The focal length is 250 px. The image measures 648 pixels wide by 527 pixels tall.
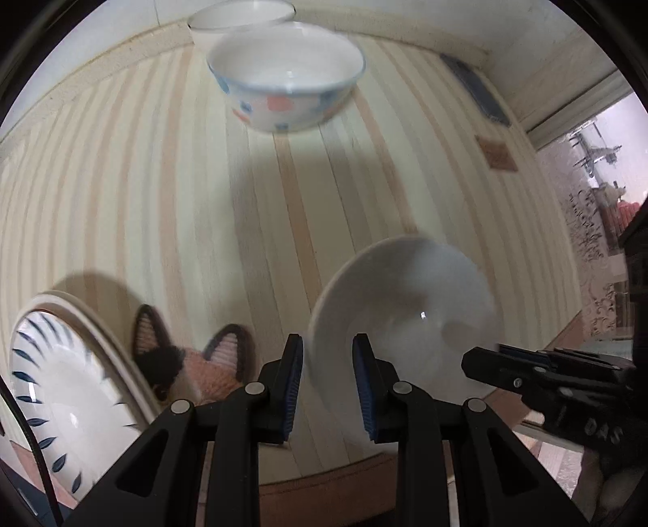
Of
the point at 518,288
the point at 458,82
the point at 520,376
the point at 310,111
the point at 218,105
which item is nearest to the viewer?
the point at 520,376

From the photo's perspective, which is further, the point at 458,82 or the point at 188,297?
the point at 458,82

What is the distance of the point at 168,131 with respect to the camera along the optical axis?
0.517 ft

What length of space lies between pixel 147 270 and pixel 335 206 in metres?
0.144

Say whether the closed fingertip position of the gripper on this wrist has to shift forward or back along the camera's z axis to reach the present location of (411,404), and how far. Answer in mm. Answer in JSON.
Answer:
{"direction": "back", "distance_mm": 65}

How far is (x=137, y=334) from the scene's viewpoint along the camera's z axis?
0.436 feet

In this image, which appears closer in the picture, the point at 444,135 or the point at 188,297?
the point at 188,297

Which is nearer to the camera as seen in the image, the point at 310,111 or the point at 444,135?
the point at 310,111

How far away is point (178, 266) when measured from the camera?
0.482ft

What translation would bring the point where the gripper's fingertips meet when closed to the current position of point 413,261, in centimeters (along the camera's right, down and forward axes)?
(5.1, -4.2, 0.6)

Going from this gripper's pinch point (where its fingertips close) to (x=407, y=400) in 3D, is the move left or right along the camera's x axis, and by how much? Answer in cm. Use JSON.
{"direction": "right", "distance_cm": 2.6}

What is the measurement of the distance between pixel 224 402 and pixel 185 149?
0.188 metres

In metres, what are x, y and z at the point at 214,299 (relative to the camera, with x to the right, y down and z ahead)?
(-0.073, 0.017, 0.149)

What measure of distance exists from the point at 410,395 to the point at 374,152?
0.613 ft

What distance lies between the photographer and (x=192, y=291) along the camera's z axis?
0.481 feet

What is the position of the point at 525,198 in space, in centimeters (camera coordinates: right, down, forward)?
(25.7, -9.7, 23.2)

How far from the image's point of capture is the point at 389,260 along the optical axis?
0.447 feet

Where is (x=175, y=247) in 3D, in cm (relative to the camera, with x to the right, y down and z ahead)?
(-10.4, -1.8, 14.8)

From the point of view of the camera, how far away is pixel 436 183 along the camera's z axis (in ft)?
0.653

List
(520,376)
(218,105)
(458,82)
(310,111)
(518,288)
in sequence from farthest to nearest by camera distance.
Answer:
(458,82) > (518,288) > (218,105) > (310,111) > (520,376)

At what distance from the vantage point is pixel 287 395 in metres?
0.076

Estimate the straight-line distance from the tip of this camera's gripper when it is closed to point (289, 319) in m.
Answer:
0.036

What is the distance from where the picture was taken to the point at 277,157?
173 mm

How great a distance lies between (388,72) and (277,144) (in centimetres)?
18.5

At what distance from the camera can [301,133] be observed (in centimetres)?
18.0

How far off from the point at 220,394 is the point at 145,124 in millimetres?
242

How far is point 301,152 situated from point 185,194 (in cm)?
9.4
